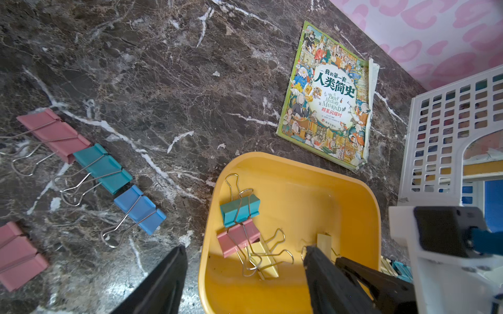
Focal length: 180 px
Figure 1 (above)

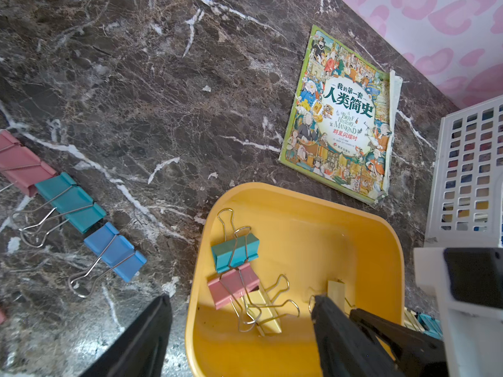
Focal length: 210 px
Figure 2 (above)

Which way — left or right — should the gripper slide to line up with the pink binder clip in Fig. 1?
left
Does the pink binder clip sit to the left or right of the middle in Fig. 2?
left
